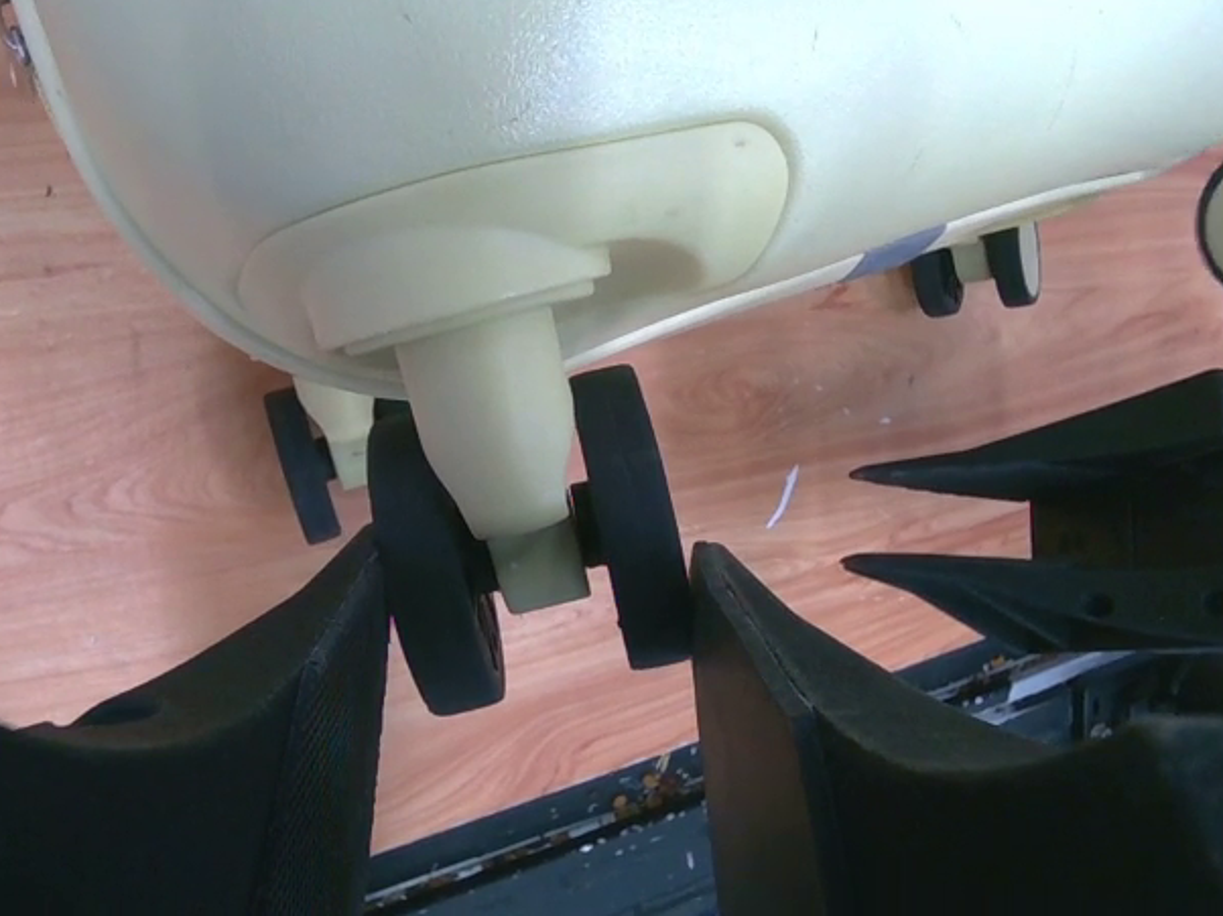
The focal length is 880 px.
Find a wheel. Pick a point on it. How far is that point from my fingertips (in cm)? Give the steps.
Where the fingertips would meet: at (566, 547), depth ≈ 14.9 cm
Wheel: at (622, 508), depth ≈ 13.5 cm
Ahead = object depth − fingertip depth = 13.5 − 14.9 = -1.4 cm
Right of the fingertips ≈ 0.9 cm
Down from the fingertips ≈ -0.8 cm
Distance = √(ahead² + right² + down²) = √((-1.4)² + 0.9² + (-0.8)²) = 1.8 cm
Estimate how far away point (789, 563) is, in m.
0.436
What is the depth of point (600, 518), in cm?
13.6
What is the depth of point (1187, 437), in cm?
26.3
